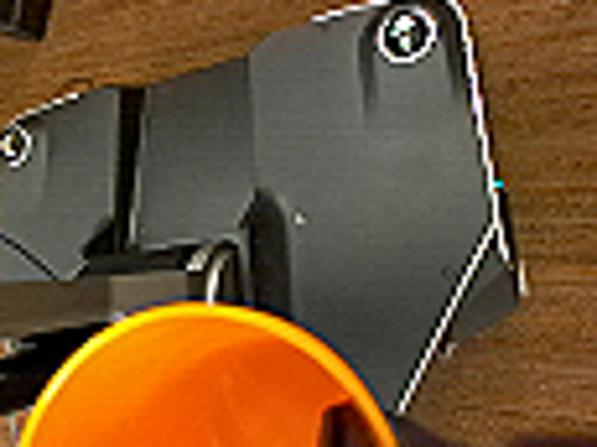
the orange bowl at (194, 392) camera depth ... 0.174 m
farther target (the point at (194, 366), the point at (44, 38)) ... the point at (44, 38)
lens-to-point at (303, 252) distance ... 0.456 m
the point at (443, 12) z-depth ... 0.446 m
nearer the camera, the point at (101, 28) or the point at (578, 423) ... the point at (578, 423)
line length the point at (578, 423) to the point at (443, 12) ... 0.461 m
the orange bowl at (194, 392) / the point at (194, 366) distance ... 0.012 m
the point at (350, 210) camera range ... 0.449 m
